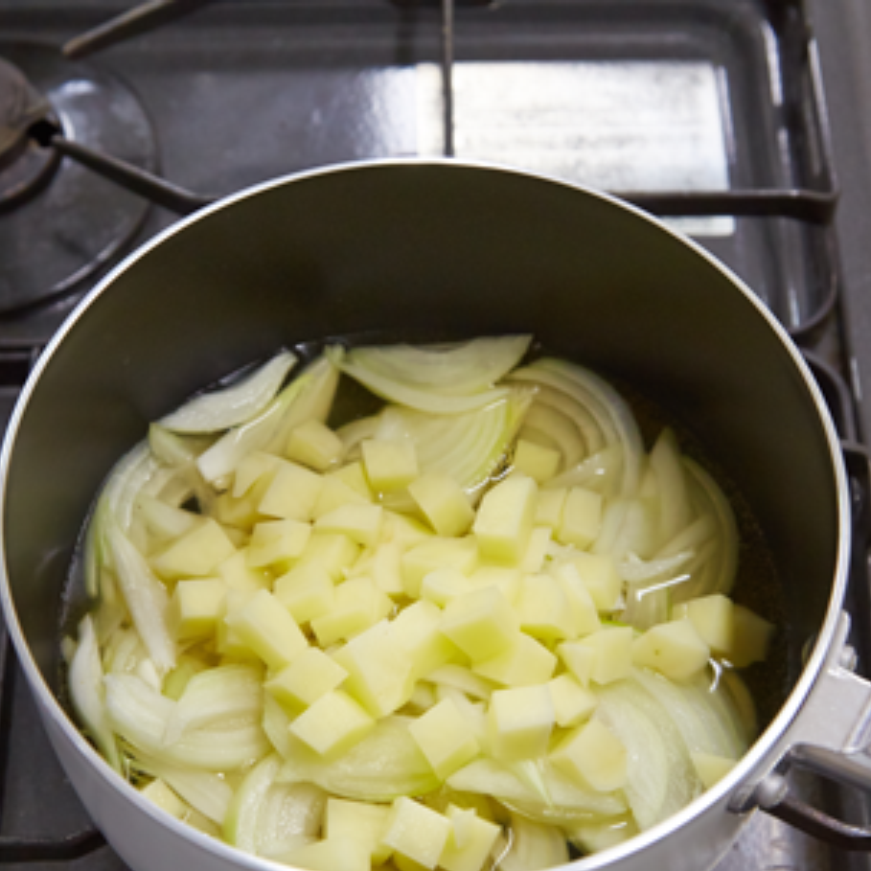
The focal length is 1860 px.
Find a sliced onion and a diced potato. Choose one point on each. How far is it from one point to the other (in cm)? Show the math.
Sliced onion: at (444, 363), depth ≈ 54.2 cm
Diced potato: at (332, 858), depth ≈ 43.7 cm
Difference across the image ≈ 12.6 cm
Depth difference = 54.2 − 43.7 = 10.5 cm
Total distance = √(difference across the image² + depth difference²) = √(12.6² + 10.5²) = 16.4 cm
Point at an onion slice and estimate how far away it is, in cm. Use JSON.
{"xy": [231, 401], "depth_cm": 53.5}
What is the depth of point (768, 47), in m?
0.580
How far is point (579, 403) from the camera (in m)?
0.536
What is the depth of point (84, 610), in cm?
50.2
